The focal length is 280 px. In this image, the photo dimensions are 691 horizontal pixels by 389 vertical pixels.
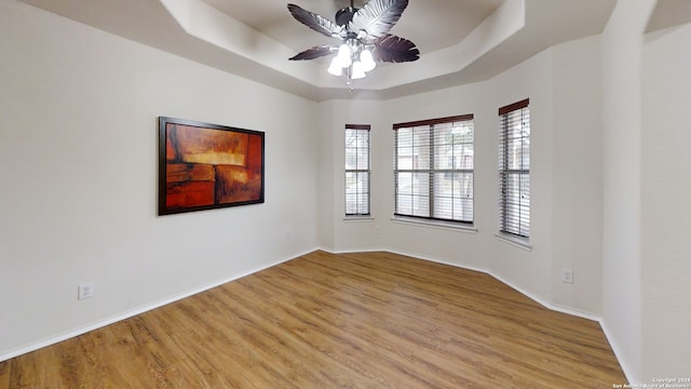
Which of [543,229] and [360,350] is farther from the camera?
[543,229]

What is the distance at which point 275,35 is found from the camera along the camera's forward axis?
331 cm

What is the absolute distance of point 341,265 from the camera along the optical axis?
410 cm

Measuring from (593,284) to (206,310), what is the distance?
3679 mm

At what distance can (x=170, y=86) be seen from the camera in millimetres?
2906

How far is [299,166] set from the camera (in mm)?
4559

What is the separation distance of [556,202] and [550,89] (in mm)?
1119

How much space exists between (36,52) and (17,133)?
0.64m

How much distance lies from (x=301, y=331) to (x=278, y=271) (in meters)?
1.56

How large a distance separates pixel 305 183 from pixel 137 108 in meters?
2.47

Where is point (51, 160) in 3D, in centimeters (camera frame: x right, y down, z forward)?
(-234, -27, 222)

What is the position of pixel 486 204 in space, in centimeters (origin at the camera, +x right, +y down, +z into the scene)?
(192, 14, 379)

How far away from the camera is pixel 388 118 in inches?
183

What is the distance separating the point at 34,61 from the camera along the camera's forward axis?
2125 millimetres

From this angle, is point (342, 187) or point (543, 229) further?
point (342, 187)

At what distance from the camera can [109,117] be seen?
2512 millimetres

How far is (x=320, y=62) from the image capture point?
13.3 feet

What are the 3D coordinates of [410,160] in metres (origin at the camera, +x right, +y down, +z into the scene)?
(1.07, -0.56, 4.56)

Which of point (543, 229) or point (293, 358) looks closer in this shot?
point (293, 358)

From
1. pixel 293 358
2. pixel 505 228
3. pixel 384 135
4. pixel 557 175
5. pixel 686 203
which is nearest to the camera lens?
pixel 686 203

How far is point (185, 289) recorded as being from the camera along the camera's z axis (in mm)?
3102

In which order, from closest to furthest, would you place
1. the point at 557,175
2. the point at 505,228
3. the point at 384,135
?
the point at 557,175 → the point at 505,228 → the point at 384,135

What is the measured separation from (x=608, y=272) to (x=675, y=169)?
1.23m
